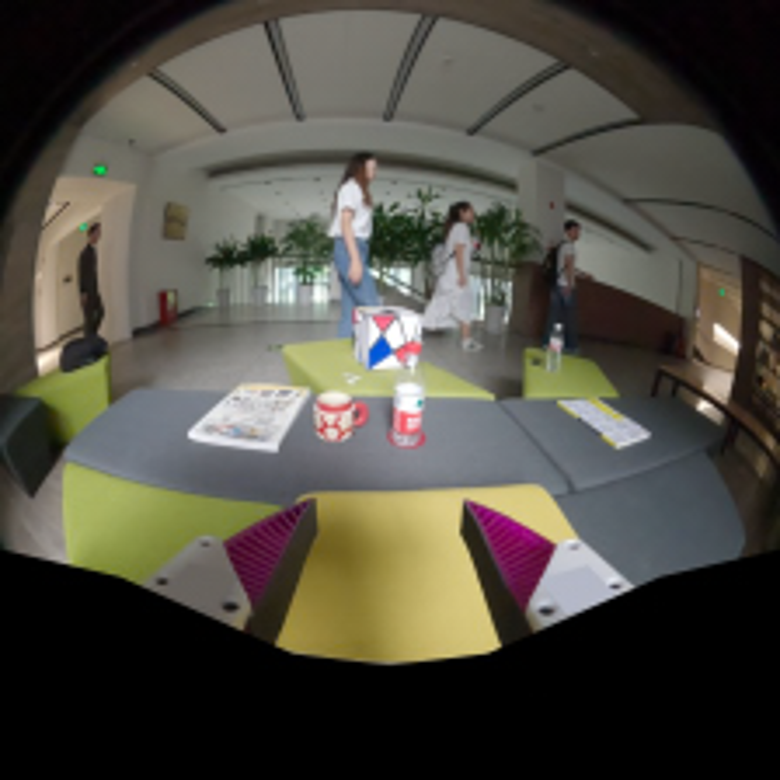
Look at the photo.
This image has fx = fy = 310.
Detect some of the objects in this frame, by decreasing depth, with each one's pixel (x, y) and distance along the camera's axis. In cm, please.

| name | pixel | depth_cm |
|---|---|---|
| green potted plant | [304, 242] | 541.0 |
| green potted plant | [228, 255] | 525.9 |
| green potted plant | [255, 248] | 524.3 |
| red fire extinguisher box | [168, 297] | 393.0 |
| green potted plant | [506, 242] | 374.0 |
| framed picture | [175, 221] | 368.1 |
| green potted plant | [398, 235] | 348.4 |
| clear plastic bottle | [555, 342] | 126.5 |
| colorful geometric box | [384, 336] | 109.4 |
| yellow and white booklet | [618, 430] | 75.1 |
| white magazine | [255, 416] | 72.7 |
| red patterned mug | [336, 416] | 64.8 |
| clear plastic bottle | [409, 388] | 62.1 |

